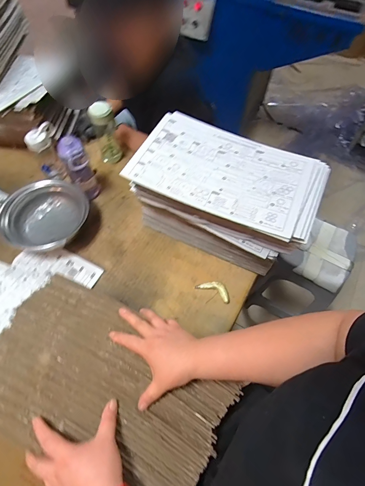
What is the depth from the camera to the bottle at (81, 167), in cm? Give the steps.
Edge pixels: (63, 136), (94, 198)
Real span across the line of sight ≈ 21.2 cm
Span in the image = √((94 − 63)² + (198 − 136)²) = 69 px
Focal length ≈ 280 px
Depth = focal length × real span / span in the image = 280 × 21.2 / 69 = 86.0 cm
